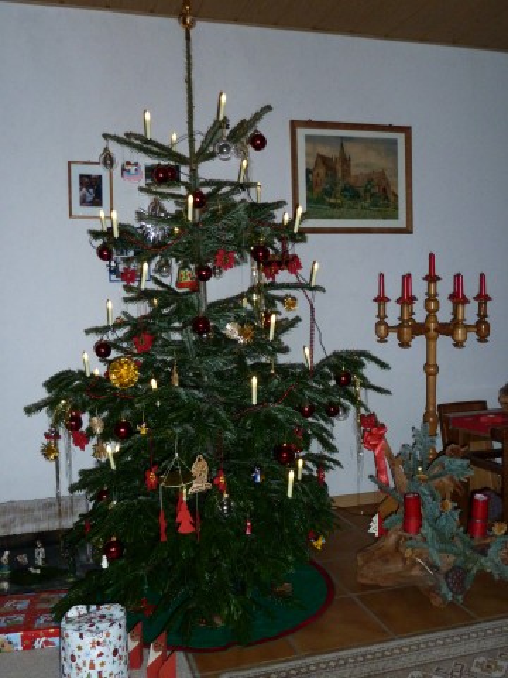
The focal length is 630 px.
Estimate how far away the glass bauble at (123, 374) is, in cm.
208.0
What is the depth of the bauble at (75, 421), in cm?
227.0
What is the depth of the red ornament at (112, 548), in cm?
210.0
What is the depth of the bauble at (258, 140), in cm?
223.0
